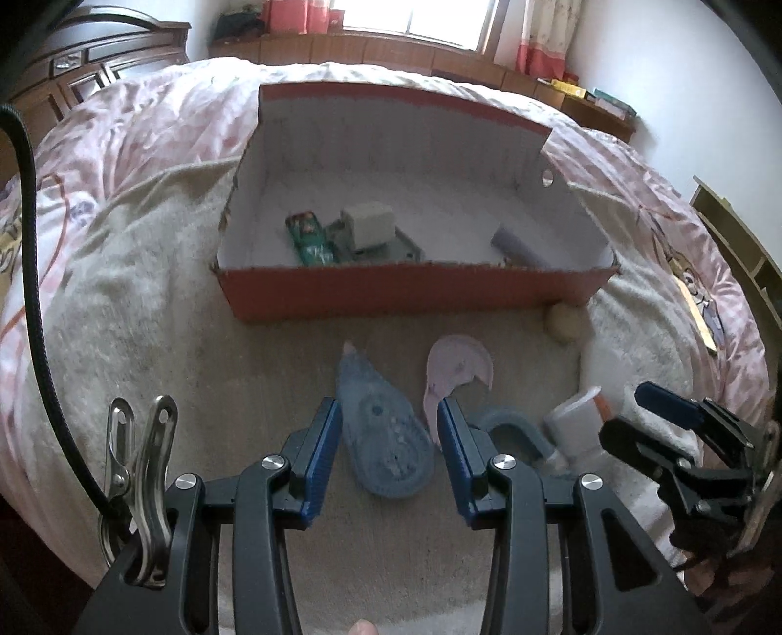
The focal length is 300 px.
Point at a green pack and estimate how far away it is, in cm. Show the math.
Pixel: (311, 240)
Edges: (294, 247), (326, 234)
Apparent size = √((326 − 294)² + (247 − 234)²) = 35 px
Real size ≈ 2.3 cm
Distance = focal length × real size ÷ apparent size = 300 × 2.3 ÷ 35 = 19.7 cm
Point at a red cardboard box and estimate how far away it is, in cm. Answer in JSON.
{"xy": [406, 293], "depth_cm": 16.4}
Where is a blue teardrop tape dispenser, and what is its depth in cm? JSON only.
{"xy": [386, 435], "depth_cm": 14.2}
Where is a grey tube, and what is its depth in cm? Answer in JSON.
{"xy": [518, 249], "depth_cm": 21.9}
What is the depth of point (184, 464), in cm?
11.8
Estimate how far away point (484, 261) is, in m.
0.222
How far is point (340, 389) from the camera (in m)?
0.152
